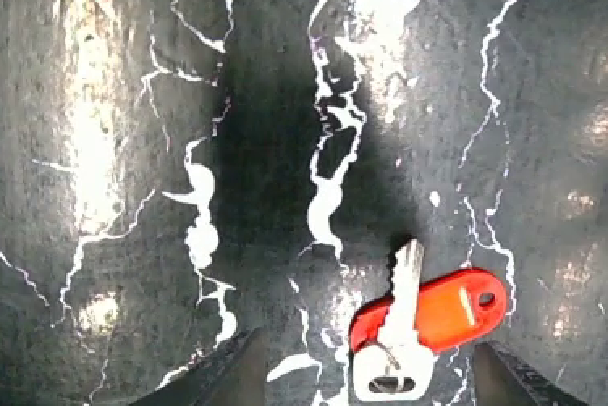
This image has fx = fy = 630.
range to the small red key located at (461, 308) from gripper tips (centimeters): 4.7
